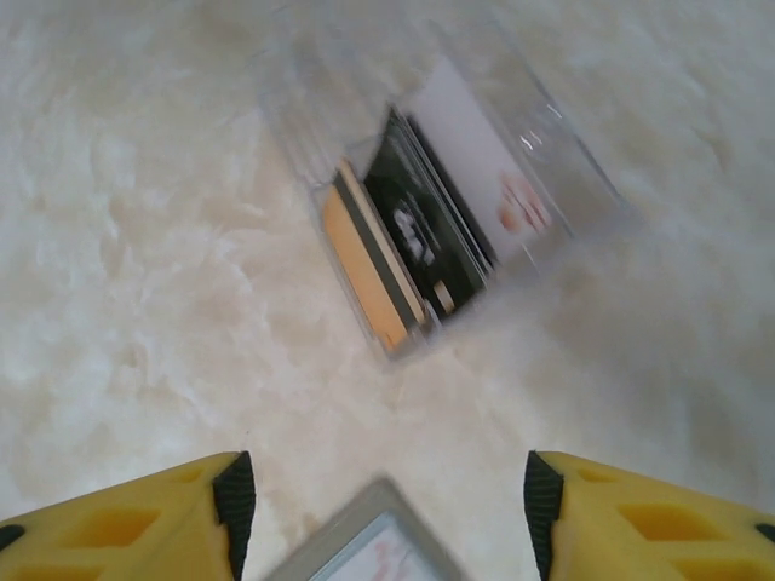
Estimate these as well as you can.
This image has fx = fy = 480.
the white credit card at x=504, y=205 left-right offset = right by 4.5 centimeters
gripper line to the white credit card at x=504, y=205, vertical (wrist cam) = up by 2.4 centimeters
